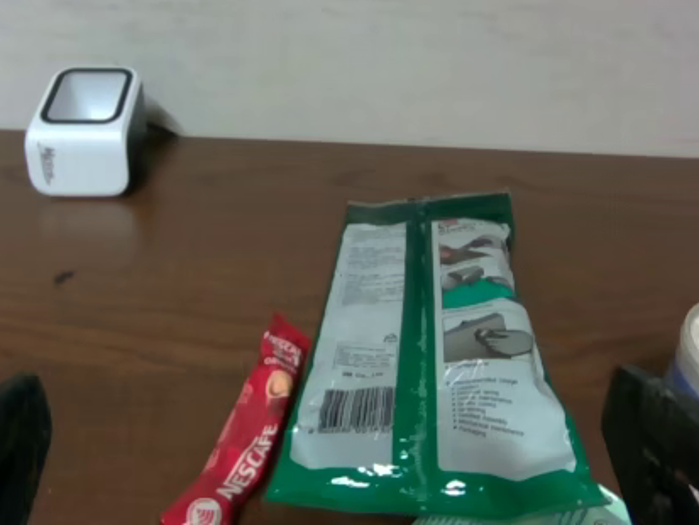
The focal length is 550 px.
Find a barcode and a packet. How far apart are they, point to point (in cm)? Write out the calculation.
Barcode: pixel (357, 408), depth ~ 27.1 cm
Packet: pixel (432, 432), depth ~ 24.9 cm
Difference in the image plane ~ 3.3 cm
Depth difference = 27.1 - 24.9 = 2.2 cm
Total distance = sqrt(difference in the image plane**2 + depth difference**2) = sqrt(3.3**2 + 2.2**2) = 4.0 cm
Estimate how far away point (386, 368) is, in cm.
29.5
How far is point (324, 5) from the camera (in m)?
0.56
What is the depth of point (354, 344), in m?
0.32
